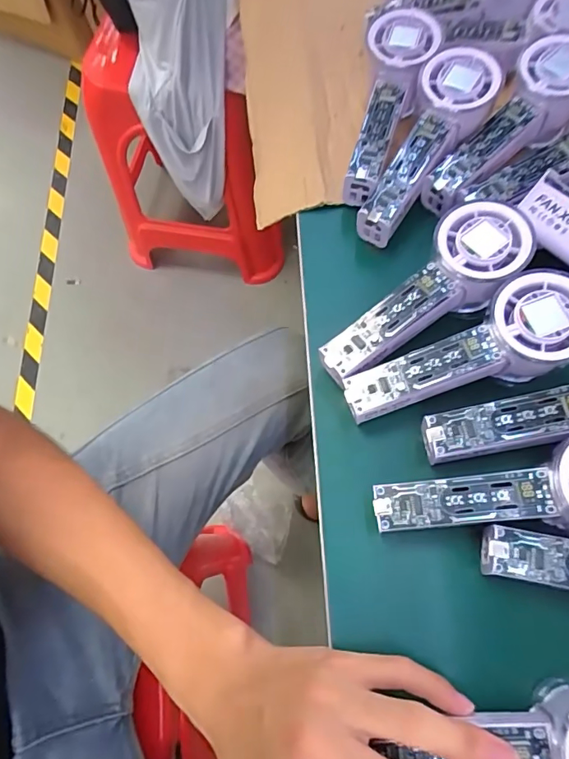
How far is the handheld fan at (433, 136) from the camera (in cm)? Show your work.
Edges: (473, 47), (382, 248)
Physical size ≈ 16.0 cm
Size in pixels = sqrt((473 - 382)^2 + (248 - 47)^2) = 221 px
Focal length ≈ 480 px
Depth = focal length * physical size / size in pixels = 480 * 16.0 / 221 = 34.8 cm
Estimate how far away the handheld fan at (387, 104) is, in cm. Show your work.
Edges: (391, 8), (360, 206)
Physical size ≈ 15.2 cm
Size in pixels = sqrt((391 - 360)^2 + (206 - 8)^2) = 200 px
Depth = focal length * physical size / size in pixels = 480 * 15.2 / 200 = 36.5 cm
